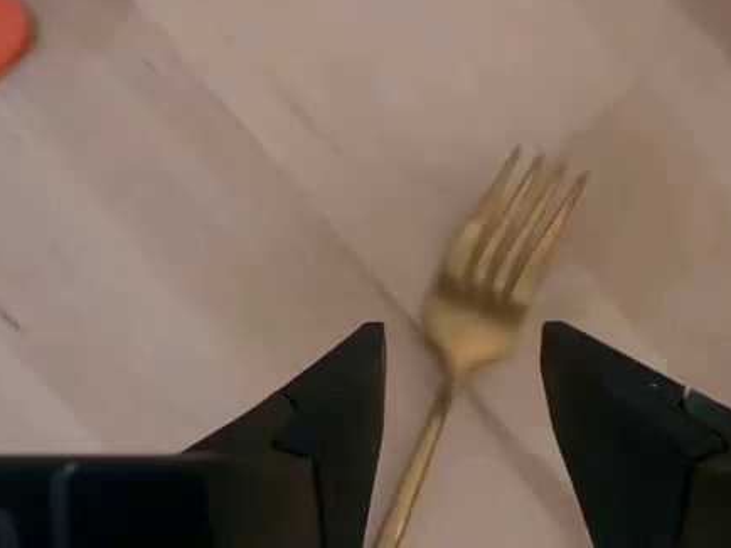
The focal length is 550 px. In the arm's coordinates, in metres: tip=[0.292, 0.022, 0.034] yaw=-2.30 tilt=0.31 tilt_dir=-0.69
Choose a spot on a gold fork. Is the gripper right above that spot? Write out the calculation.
Gold fork: pixel (487, 290)
Going straight down, the gripper lands at: (460, 306)
Gap right in the picture ~ 0.007 m
Gap up in the picture ~ 0.004 m
Picture right, in the arm's axes = (cos(yaw), sin(yaw)) = (cos(-2.30), sin(-2.30)) = (-0.666, -0.746)
Picture up, in the arm's axes = (-sin(yaw), cos(yaw)) = (0.746, -0.666)
Move = gap right * picture right + gap up * picture up = 0.007 * (-0.666, -0.746) + 0.004 * (0.746, -0.666) = (-0.002, -0.008) m
Target = tip + move = (0.292, 0.022) + (-0.002, -0.008) = (0.290, 0.014) m
Distance to move = sqrt((-0.002)**2 + (-0.008)**2) = 0.008 m
Lined up (within 0.02 m)? 0.008 < 0.02, so yes
